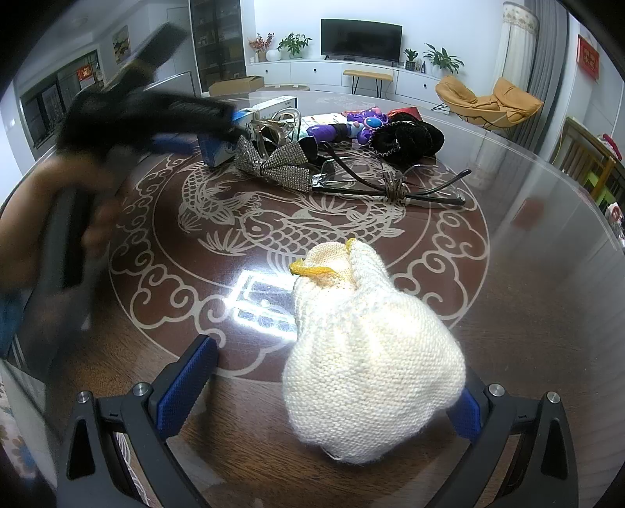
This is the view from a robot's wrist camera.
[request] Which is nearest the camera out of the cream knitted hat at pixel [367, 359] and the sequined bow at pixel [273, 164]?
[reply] The cream knitted hat is nearer.
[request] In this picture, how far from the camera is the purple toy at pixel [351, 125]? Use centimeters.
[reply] I'd estimate 21.5 cm.
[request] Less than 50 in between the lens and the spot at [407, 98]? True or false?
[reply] false
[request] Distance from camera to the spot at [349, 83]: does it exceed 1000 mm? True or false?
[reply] true
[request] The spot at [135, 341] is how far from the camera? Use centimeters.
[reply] About 10.6 cm from the camera.
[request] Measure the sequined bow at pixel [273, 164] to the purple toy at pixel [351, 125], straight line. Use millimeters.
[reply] Just about 108 mm.
